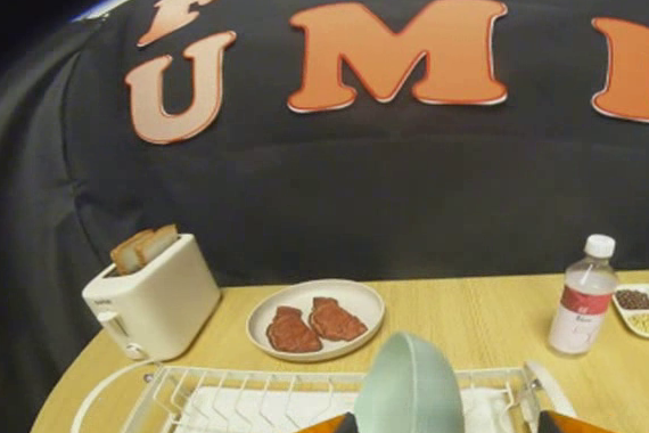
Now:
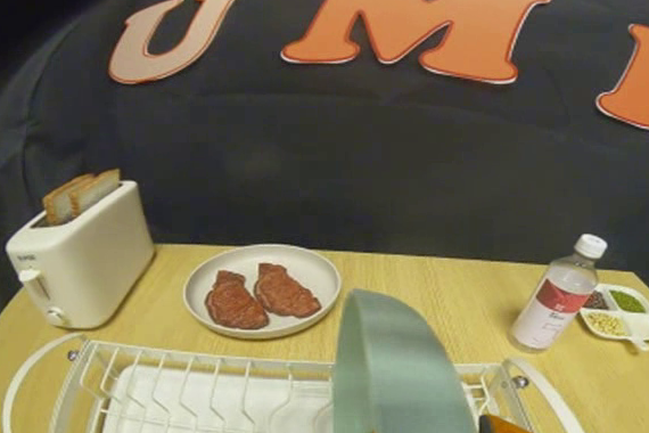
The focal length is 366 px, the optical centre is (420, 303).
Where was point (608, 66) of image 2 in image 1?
[590, 66]
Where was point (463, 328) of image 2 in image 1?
[502, 340]
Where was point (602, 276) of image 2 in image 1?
[643, 276]
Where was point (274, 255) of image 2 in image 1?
[326, 290]
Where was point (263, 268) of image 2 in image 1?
[317, 301]
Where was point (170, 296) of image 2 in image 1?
[236, 330]
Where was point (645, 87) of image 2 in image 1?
[634, 80]
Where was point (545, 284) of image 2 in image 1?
[565, 289]
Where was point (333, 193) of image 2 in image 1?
[371, 228]
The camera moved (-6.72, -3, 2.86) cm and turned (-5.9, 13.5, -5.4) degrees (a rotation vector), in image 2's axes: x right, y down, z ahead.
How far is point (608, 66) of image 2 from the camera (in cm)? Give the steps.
Same point in image 1: (590, 66)
Lens distortion: too large to triangulate
Depth by eye ≈ 38.9 cm
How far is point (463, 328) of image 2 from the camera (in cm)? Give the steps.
Same point in image 1: (502, 340)
Lens distortion: small
With the camera's turn undone = (502, 340) rotated by (5.9, -13.5, 5.4) degrees = (412, 305)
Disparity in x = 412 − 463 = -51 px
Pixels from centre = 412 − 420 = -8 px
Depth = (focal length × move right − pixels from centre × move ahead) / disparity = (366 × (-6.72) − (-8) × 2.86) / (-51) = (-2459.52 − (-22.88)) / (-51) = -2436.64 / (-51) = 47.8 cm
